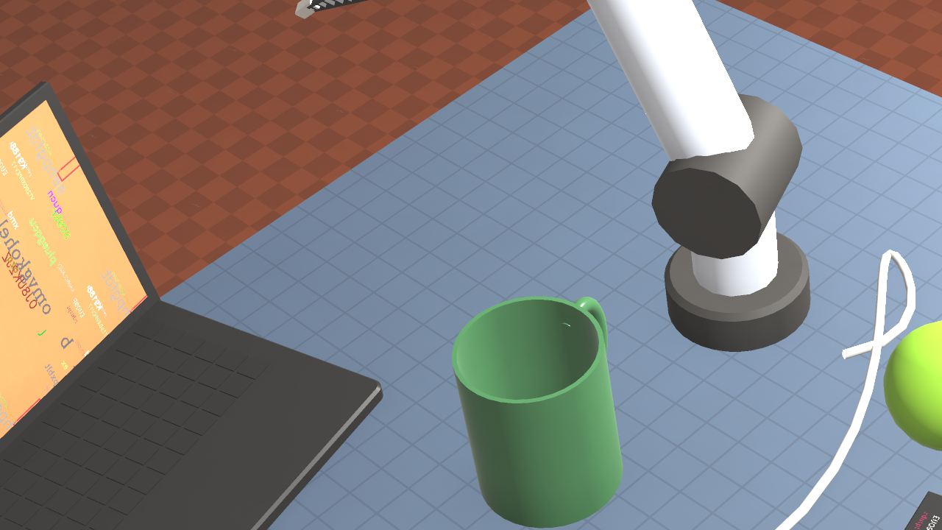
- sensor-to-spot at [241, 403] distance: 4.2ft.
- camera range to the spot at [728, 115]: 3.9ft.
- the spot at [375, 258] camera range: 4.6ft.
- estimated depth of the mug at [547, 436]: 3.7ft.
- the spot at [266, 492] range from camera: 4.0ft.
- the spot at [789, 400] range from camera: 4.1ft.
